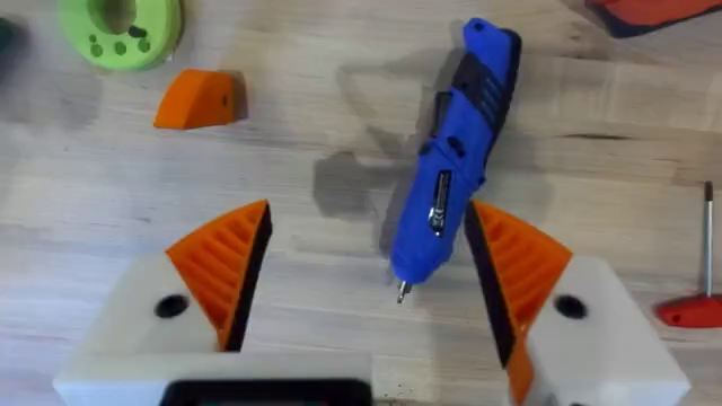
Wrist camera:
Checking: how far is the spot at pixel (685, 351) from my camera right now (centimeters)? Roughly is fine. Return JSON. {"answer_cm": 37}
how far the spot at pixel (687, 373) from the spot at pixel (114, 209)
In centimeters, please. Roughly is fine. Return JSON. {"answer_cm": 54}
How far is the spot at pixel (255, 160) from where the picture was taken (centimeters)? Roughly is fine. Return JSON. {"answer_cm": 35}
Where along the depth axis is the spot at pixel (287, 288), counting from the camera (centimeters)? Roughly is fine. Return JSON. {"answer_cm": 37}
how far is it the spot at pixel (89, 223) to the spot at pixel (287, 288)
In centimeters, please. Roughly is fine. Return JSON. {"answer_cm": 19}
